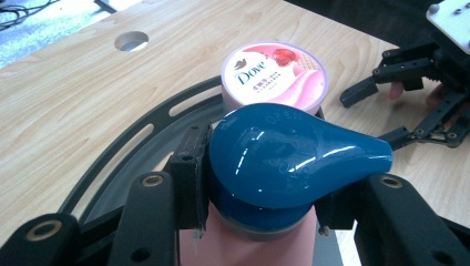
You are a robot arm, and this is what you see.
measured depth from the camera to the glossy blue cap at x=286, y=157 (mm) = 74
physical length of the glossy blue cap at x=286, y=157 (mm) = 47
